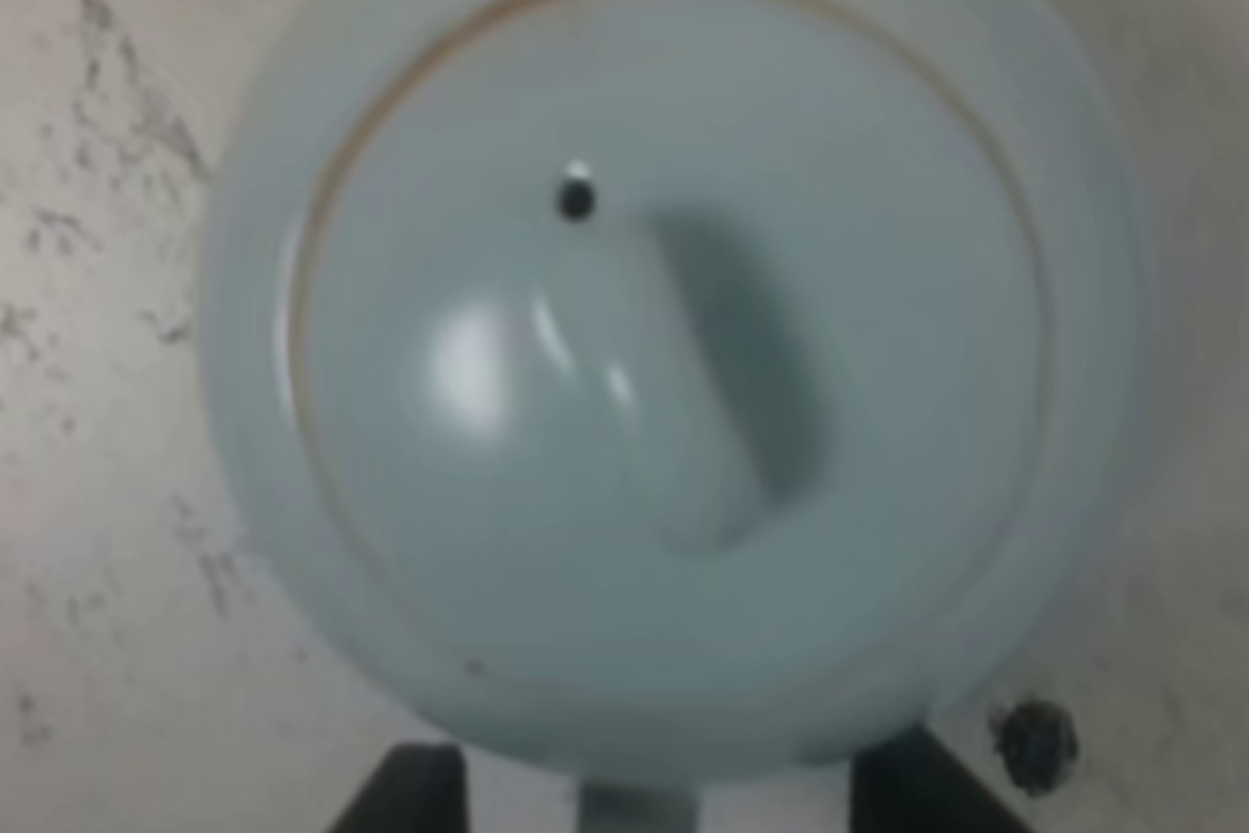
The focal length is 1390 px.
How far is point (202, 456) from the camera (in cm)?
16.7
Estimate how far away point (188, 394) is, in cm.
16.5
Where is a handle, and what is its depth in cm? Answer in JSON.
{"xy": [621, 312], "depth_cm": 8.1}
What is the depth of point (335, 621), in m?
0.097
